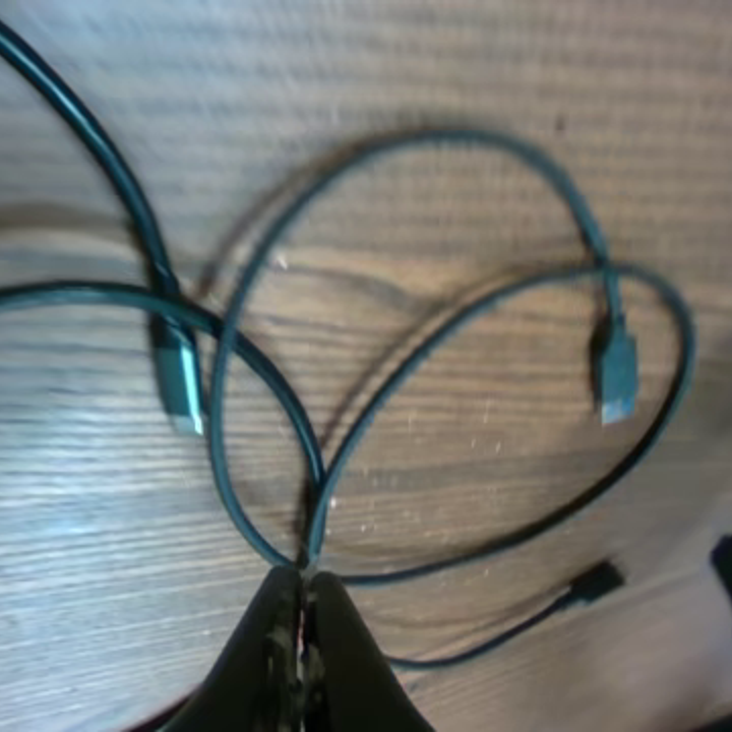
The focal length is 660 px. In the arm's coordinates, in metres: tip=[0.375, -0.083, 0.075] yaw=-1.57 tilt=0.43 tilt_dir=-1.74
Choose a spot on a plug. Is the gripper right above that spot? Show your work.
Plug: pixel (615, 354)
Where the gripper would land: (177, 363)
Offset right in the picture ~ 0.147 m
Offset up in the picture ~ -0.030 m
Picture right, in the arm's axes = (cos(yaw), sin(yaw)) = (cos(-1.57), sin(-1.57)) = (0.001, -1.000)
Picture up, in the arm's axes = (-sin(yaw), cos(yaw)) = (1.000, 0.001)
Move = offset right * picture right + offset up * picture up = 0.147 * (0.001, -1.000) + (-0.030) * (1.000, 0.001) = (-0.030, -0.147) m
Target = tip + move = (0.375, -0.083) + (-0.030, -0.147) = (0.345, -0.230) m
Distance to move = sqrt((-0.030)**2 + (-0.147)**2) = 0.150 m
Lined up (within 0.02 m)? 0.150 >= 0.02, so no
